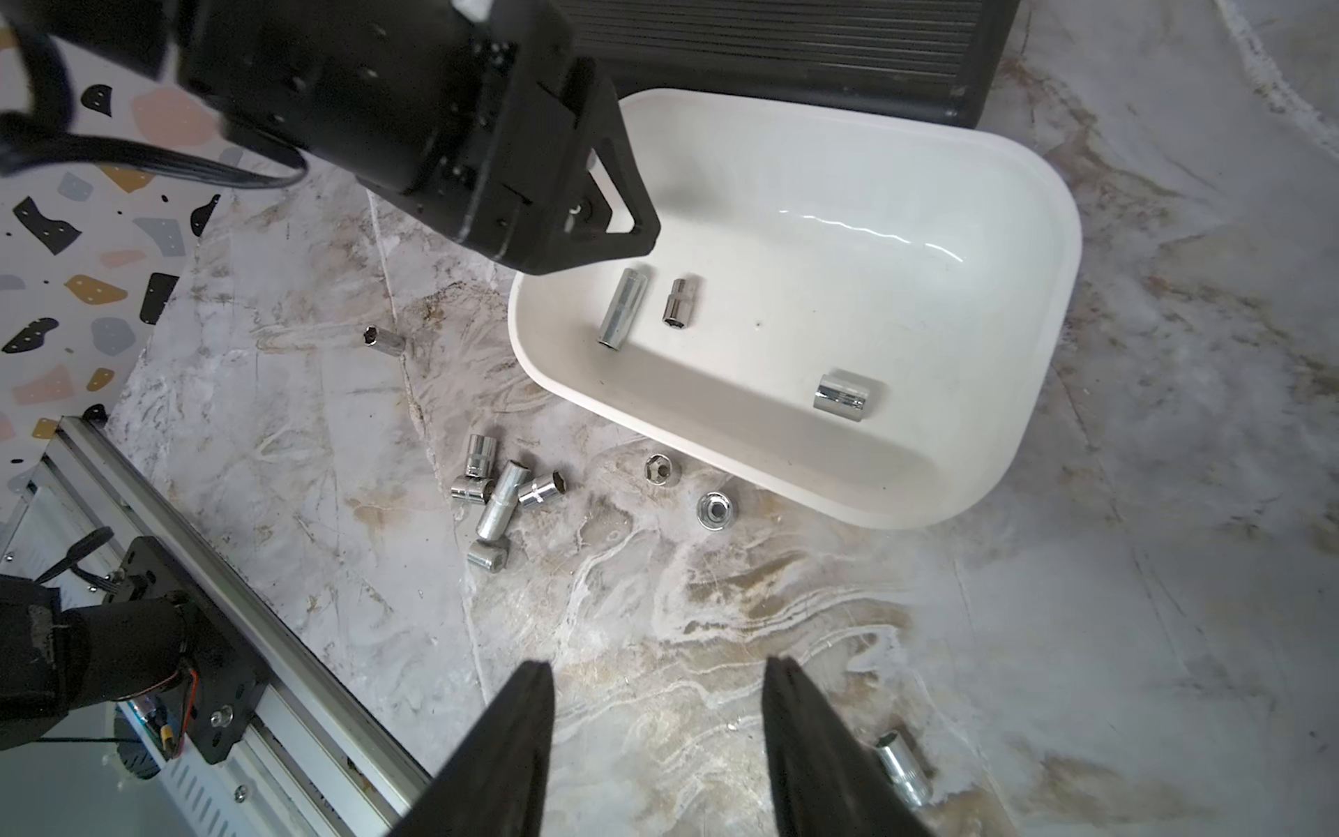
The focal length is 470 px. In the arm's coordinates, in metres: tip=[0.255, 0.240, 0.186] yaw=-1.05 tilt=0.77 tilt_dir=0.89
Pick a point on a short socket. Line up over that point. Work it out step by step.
Short socket: pixel (551, 486)
Spot straight below the gripper: (767, 597)
Error right in the image ≈ -0.124 m
Error up in the image ≈ 0.056 m
Image right, in the arm's axes = (cos(yaw), sin(yaw)) = (cos(-1.05), sin(-1.05)) = (0.498, -0.867)
Image up, in the arm's axes = (-sin(yaw), cos(yaw)) = (0.867, 0.498)
Move = error right × image right + error up × image up = -0.124 × (0.498, -0.867) + 0.056 × (0.867, 0.498) = (-0.013, 0.135) m
Goal = tip + move = (0.255, 0.240) + (-0.013, 0.135) = (0.242, 0.375) m
Length of the move = √((-0.013)² + 0.135²) = 0.136 m
Lined up to begin with (within 0.02 m)? 0.136 ≥ 0.02, so no
